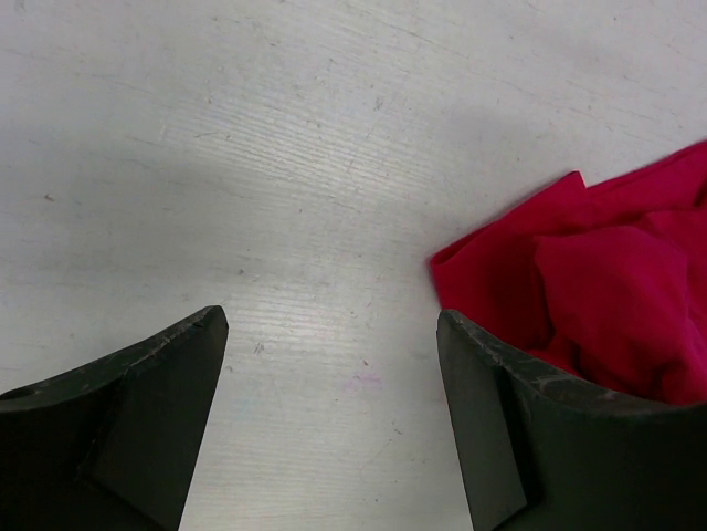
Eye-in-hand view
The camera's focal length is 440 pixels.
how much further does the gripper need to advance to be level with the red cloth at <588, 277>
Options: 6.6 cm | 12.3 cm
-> 6.6 cm
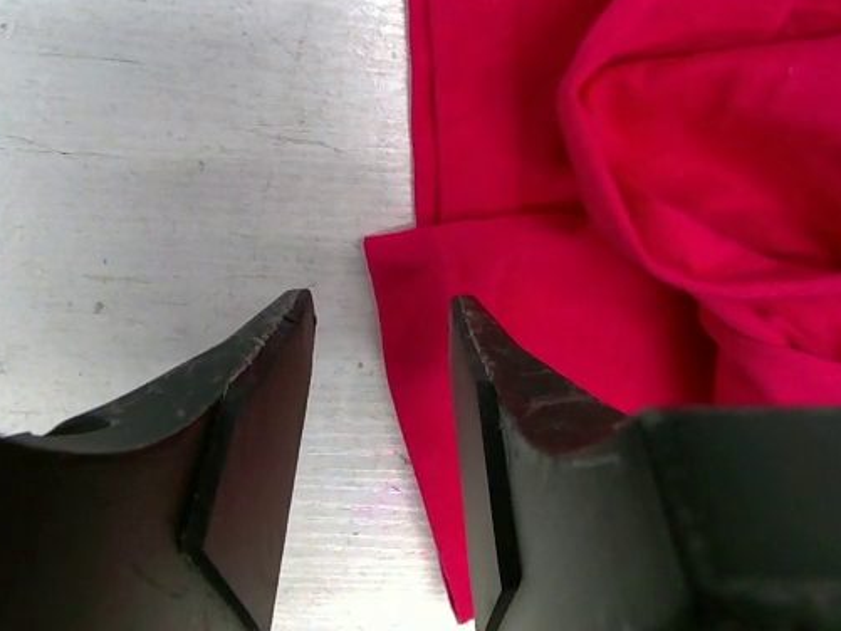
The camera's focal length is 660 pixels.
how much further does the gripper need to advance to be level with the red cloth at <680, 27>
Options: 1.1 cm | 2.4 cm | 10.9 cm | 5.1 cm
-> 5.1 cm
